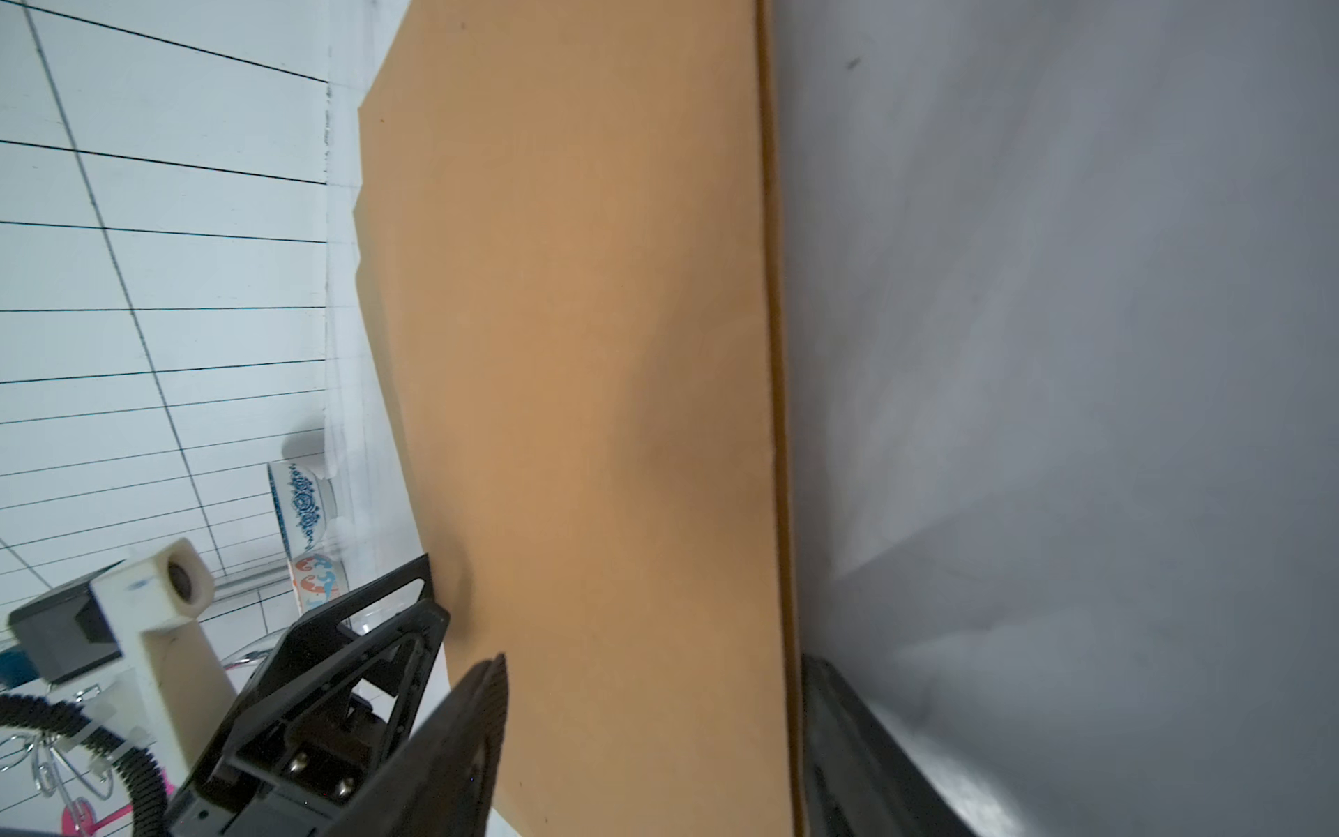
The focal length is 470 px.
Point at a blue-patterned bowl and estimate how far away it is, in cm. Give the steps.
Position in the image: (304, 498)
Opposite edges: (295, 463), (315, 548)
Size in the image = sqrt((315 - 295)^2 + (548 - 463)^2) = 87 px
Real size ≈ 10.4 cm
Depth = focal length * real size / size in the image = 470 * 10.4 / 87 = 56.2 cm
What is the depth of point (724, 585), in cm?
11.0
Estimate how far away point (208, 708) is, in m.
0.198
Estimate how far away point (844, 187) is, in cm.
7.7
